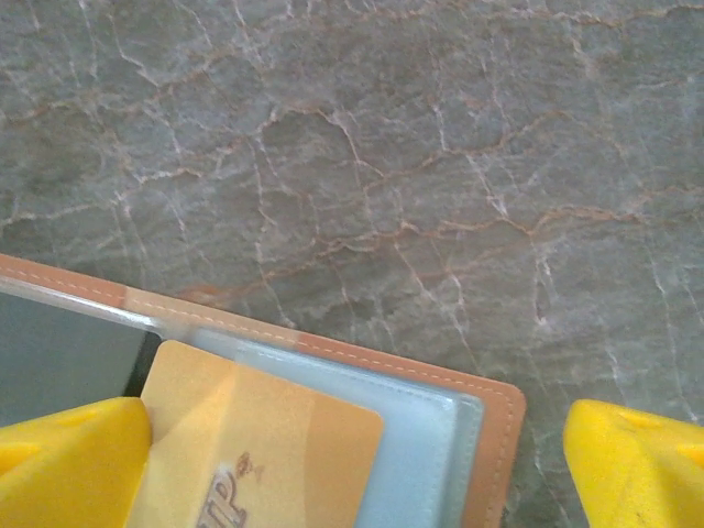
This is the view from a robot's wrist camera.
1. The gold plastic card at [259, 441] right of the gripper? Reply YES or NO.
NO
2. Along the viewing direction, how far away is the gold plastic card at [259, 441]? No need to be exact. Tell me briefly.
0.10 metres, roughly.
